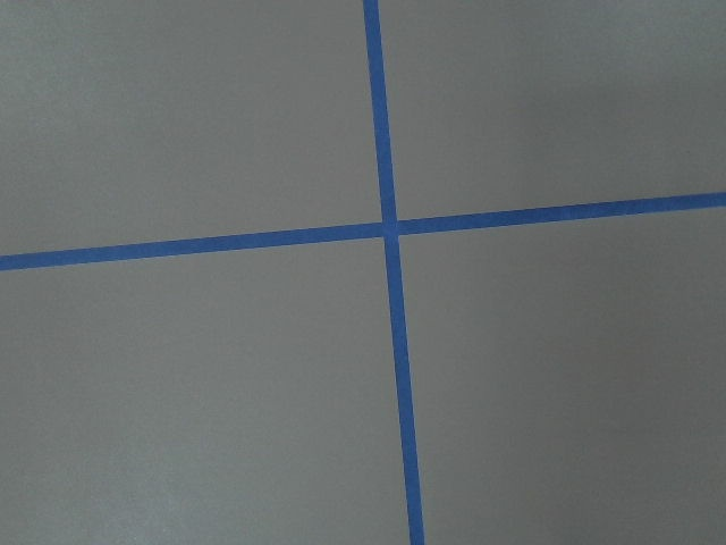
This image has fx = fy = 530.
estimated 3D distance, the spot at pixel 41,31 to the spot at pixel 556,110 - 349 millimetres
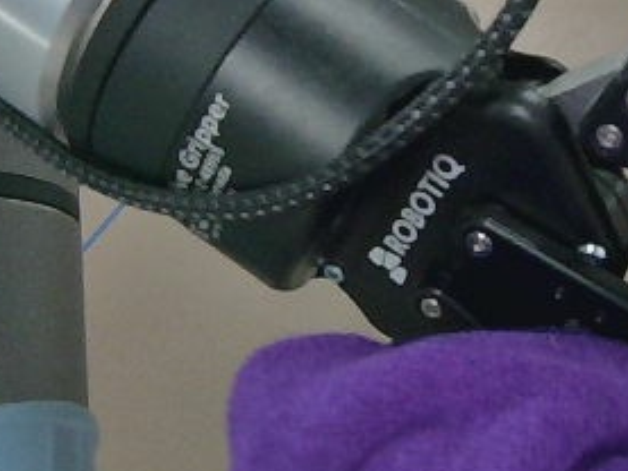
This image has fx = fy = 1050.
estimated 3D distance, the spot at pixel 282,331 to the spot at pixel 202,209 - 543 millimetres
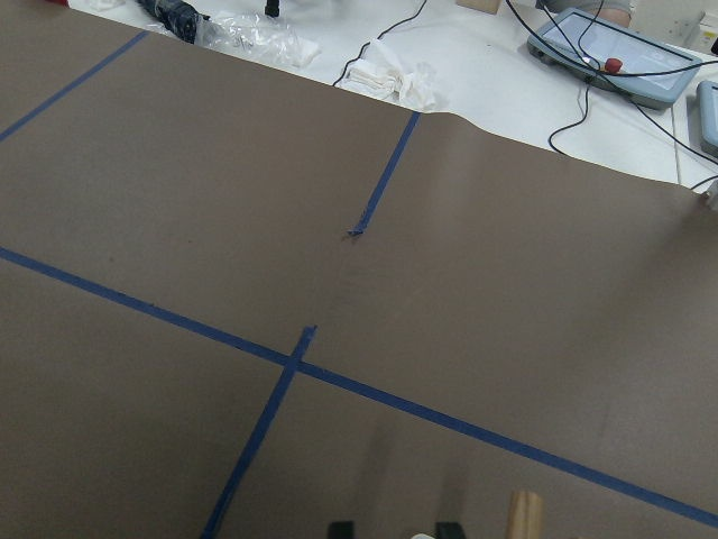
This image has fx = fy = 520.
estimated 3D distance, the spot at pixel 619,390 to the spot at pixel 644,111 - 705 millimetres
